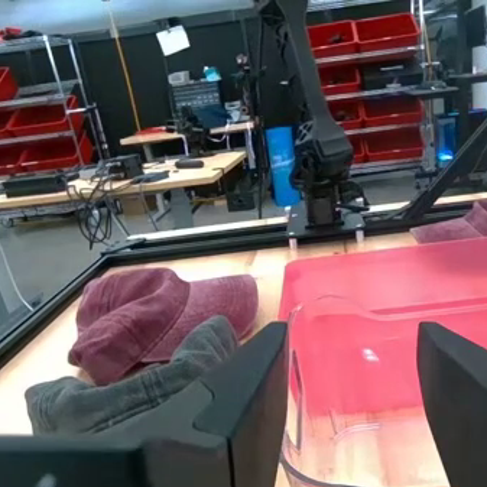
Which way, and how far, should the hand shift sideways to be centered on the maroon hat seen at column 143, row 308 (centimeters)? A rough figure will do.
Best guess: 18 centimeters left.
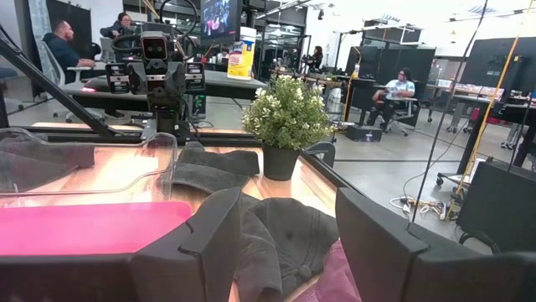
Which way, and how far, should the hand shift sideways to be centered on the dark hat seen at column 211, row 171 (centimeters)? A rough figure will do.
Best guess: 12 centimeters left.
